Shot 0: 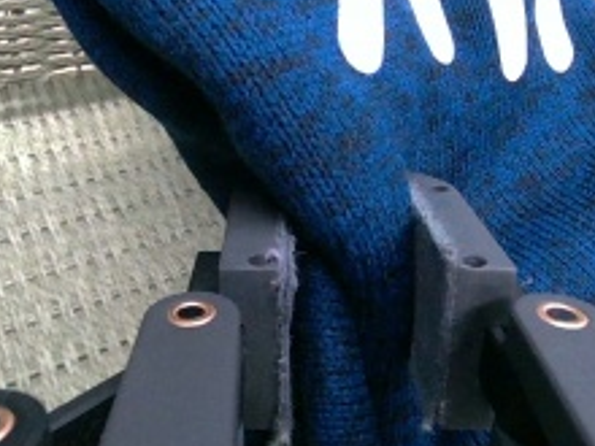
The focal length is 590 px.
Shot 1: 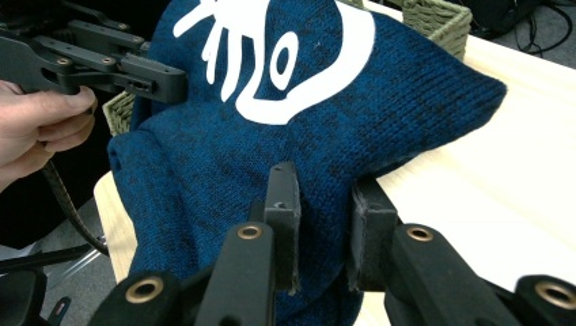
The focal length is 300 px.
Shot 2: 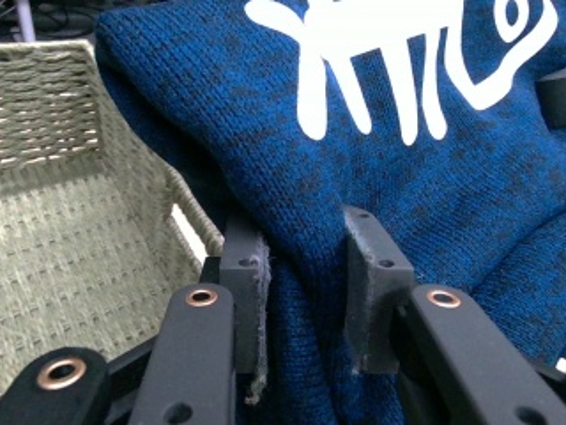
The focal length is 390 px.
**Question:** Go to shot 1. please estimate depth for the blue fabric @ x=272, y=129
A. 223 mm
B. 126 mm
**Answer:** B.

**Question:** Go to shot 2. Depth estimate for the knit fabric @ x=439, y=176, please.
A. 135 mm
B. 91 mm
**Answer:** A.

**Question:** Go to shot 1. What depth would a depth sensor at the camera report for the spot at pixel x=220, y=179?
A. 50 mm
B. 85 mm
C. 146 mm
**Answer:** C.

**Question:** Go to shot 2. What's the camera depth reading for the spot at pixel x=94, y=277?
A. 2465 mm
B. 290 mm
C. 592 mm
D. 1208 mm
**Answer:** B.

